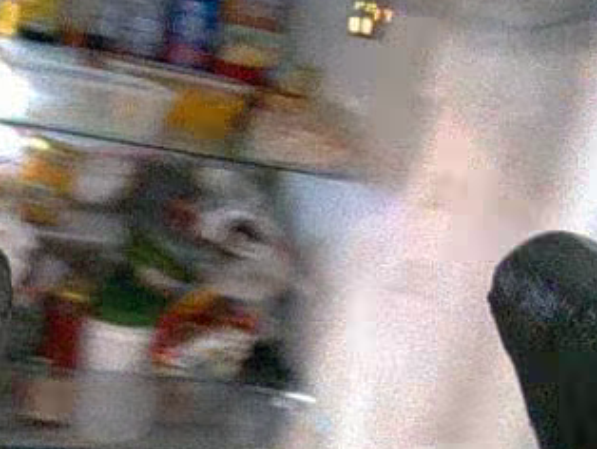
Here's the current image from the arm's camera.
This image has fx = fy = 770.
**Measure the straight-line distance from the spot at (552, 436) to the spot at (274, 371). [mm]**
745 millimetres

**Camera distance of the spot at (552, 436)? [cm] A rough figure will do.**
9 centimetres

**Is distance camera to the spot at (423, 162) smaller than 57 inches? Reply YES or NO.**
YES

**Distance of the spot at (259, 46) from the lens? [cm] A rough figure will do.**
95 centimetres

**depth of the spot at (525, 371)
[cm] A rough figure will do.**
10 centimetres

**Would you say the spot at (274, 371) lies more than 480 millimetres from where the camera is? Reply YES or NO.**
YES

